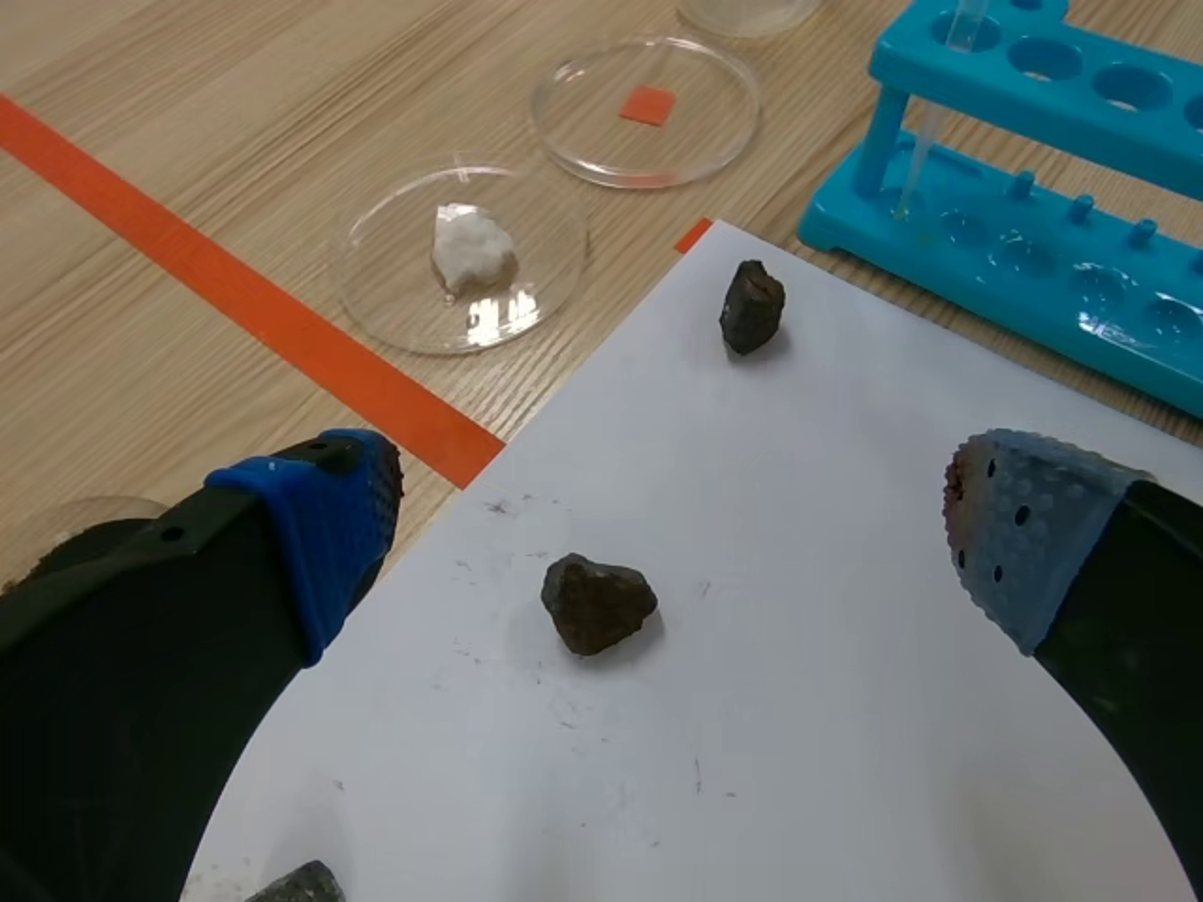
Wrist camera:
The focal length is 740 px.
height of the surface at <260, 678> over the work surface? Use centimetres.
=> 10.8 cm
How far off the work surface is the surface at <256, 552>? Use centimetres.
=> 11.8 cm
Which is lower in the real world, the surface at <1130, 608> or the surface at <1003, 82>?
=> The surface at <1003, 82>
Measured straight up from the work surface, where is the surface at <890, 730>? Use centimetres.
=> 0.0 cm
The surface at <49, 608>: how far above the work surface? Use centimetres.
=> 13.8 cm
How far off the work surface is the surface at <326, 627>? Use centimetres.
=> 10.0 cm
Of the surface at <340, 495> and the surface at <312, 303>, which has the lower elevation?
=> The surface at <312, 303>
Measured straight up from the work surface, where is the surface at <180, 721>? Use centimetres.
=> 11.9 cm
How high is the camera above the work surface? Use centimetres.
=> 19.3 cm
